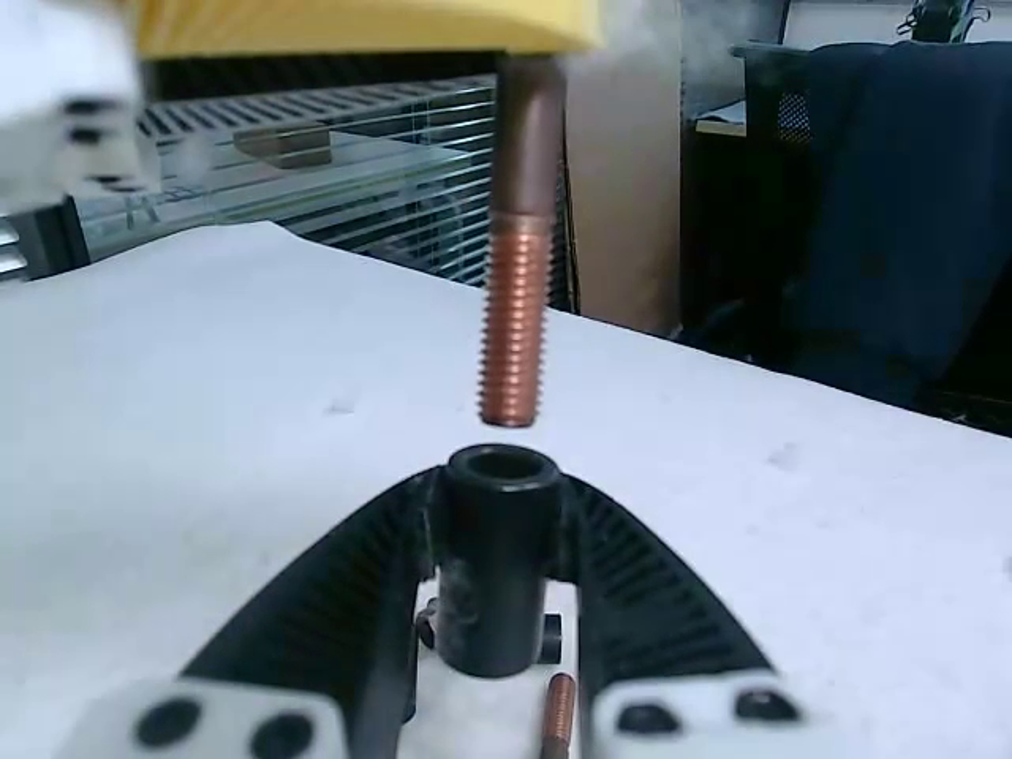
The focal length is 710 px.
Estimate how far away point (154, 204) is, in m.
0.539
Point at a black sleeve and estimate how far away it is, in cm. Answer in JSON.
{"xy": [498, 528], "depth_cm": 12.0}
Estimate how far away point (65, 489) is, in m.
0.321
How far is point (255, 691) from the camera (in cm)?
7.9
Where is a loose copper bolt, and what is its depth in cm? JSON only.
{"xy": [557, 721], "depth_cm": 21.7}
